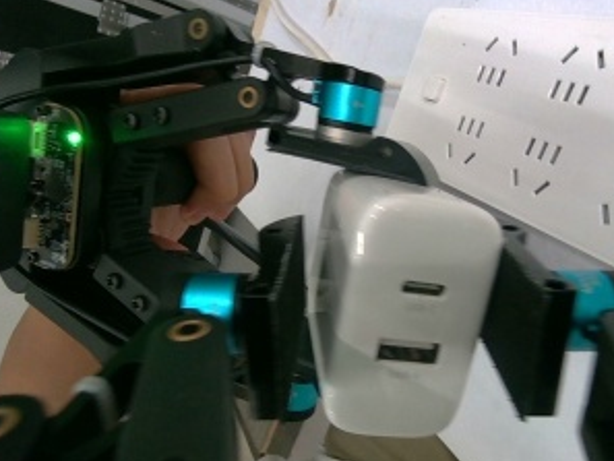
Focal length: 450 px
Query: Would you say the spot at (x=358, y=63) lies more than 70cm from where the camera is?
a. No b. Yes
Result: a. No
Query: Measure the spot at (x=596, y=172) to the spot at (x=358, y=63), straight line.
a. 22.7cm b. 11.4cm c. 45.2cm
Result: a. 22.7cm
Query: Can you tell how far the spot at (x=216, y=120) is from the camera?
a. 2.9cm b. 11.7cm c. 5.8cm d. 1.5cm
Result: b. 11.7cm
Query: I'd like the distance from the camera to the spot at (x=410, y=129).
a. 24.9cm b. 49.9cm
Result: a. 24.9cm
Query: Along the viewing direction, how far away is the spot at (x=147, y=50)?
a. 12.0cm b. 22.1cm
Result: a. 12.0cm
Query: Please give distance of the spot at (x=333, y=340) from the spot at (x=571, y=56).
a. 9.5cm b. 16.3cm c. 27.9cm d. 5.6cm
Result: b. 16.3cm
